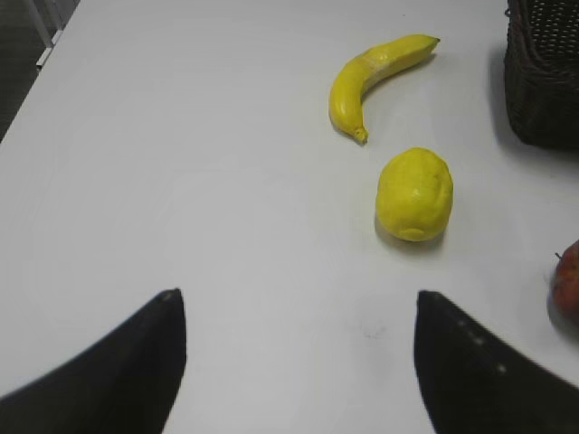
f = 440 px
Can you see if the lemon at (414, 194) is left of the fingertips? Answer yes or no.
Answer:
no
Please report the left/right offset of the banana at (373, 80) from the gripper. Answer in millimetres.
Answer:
85 millimetres right
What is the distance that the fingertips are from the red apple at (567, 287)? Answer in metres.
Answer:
approximately 0.258 metres
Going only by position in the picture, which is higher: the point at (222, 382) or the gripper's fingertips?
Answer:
the gripper's fingertips
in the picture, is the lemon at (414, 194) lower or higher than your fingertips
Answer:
higher
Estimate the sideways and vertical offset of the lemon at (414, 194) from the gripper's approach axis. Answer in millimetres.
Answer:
90 millimetres right and 42 millimetres down
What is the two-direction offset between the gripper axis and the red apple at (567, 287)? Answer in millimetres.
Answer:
182 millimetres right and 88 millimetres down
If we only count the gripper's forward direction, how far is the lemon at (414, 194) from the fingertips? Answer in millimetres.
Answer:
approximately 212 millimetres
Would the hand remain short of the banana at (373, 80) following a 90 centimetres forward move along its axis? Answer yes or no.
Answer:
no
